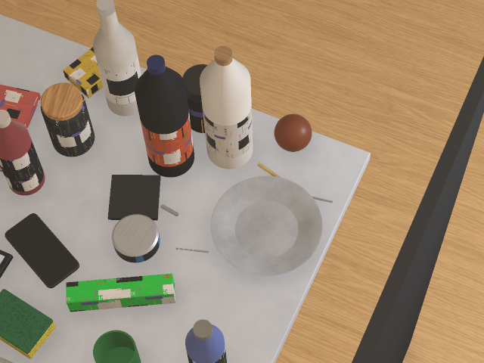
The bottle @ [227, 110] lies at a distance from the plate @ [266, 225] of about 0.24 m.
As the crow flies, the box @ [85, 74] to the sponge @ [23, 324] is 0.53 m.
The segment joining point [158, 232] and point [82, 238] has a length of 0.15 m.
